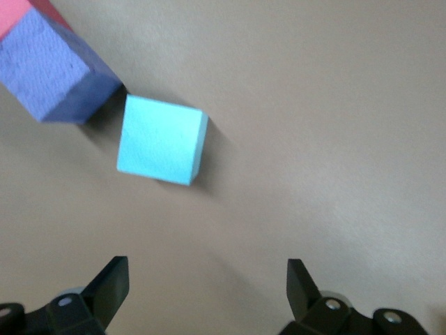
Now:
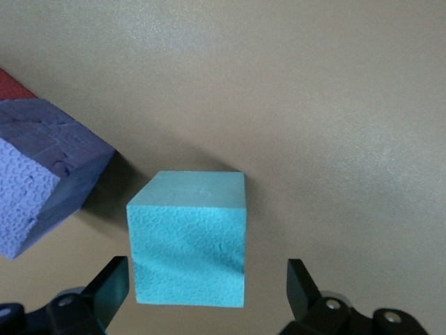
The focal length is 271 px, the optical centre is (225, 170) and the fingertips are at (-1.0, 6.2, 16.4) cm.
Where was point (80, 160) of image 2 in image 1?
[101, 71]
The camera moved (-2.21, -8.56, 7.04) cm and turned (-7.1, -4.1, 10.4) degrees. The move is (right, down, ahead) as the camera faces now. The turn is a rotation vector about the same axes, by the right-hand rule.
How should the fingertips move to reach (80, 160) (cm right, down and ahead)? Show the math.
Same point in image 1: (101, 71)
Lens distortion: small
Corrected for the turn = (101, 71) rotated by (7.1, 4.1, -10.4) degrees = (99, 58)
Shift in y = 58 - 160 = -102 px
Pixels from centre = 58 - 170 = -112 px
Depth = (focal length · move down - pixels from centre · move ahead) / shift = (271 · (-8.56) - (-112) · 7.04) / (-102) = (-2319.76 - (-788.48)) / (-102) = -1531.28 / (-102) = 15.0 cm
Right of the camera = (x - centre x) · depth / focal length = (80 - 225) · 15.0 / 271 = -8.0 cm
Down from the camera = (y - centre y) · depth / focal length = (160 - 170) · 15.0 / 271 = -0.6 cm
From the fingertips = (right, down, depth) - fingertips = (-8.0, -0.6, 15.0) - (-1.0, 6.2, 16.4) = (-7.0, -6.8, -1.4) cm
Between the fingers? no
